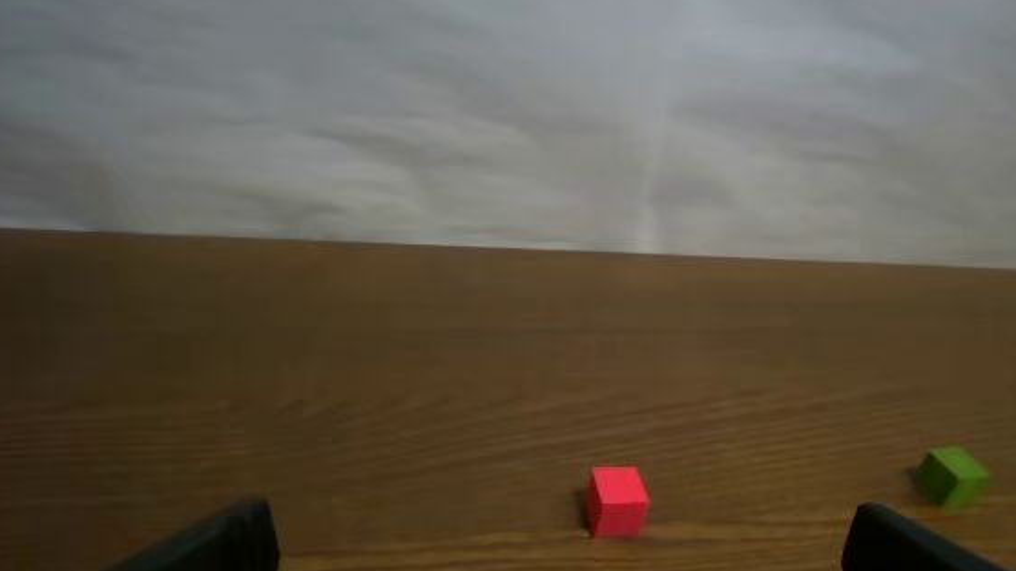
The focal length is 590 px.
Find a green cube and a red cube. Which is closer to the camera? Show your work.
Green cube: at (953, 477), depth ≈ 36.9 cm
Red cube: at (615, 500), depth ≈ 31.3 cm
Comparison: 31.3 < 36.9
Closer: red cube
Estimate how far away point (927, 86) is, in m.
0.643
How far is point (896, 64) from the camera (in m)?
0.625
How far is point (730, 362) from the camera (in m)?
0.500
